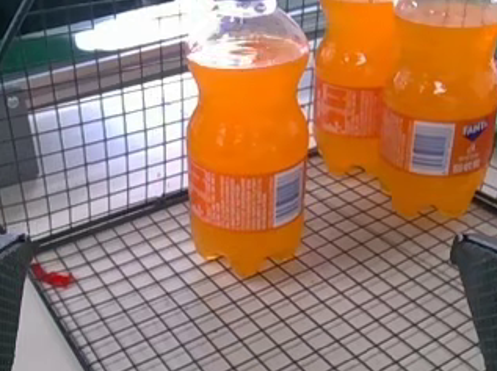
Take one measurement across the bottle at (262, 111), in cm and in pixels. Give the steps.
Real size ≈ 5.1 cm
Edge pixels: (195, 111), (301, 111)
Size in pixels = 301 − 195 = 106 px
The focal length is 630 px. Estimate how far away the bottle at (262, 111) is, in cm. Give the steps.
Distance = focal length × real size / size in pixels = 630 × 5.1 / 106 = 30.3 cm
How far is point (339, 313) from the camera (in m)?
0.31
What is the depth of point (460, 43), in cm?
31.0
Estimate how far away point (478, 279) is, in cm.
9.3
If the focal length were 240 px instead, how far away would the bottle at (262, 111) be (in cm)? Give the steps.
Distance = focal length × real size / size in pixels = 240 × 5.1 / 106 = 11.5 cm
